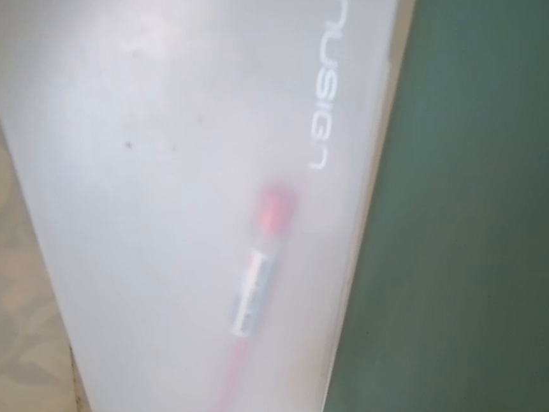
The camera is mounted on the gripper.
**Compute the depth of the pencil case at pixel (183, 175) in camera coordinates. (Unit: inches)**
4.3 in.

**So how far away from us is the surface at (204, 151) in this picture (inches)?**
4.2 in.

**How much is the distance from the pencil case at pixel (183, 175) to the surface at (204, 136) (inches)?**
0.4 in.

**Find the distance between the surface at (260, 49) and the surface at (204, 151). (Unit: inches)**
1.0 in.

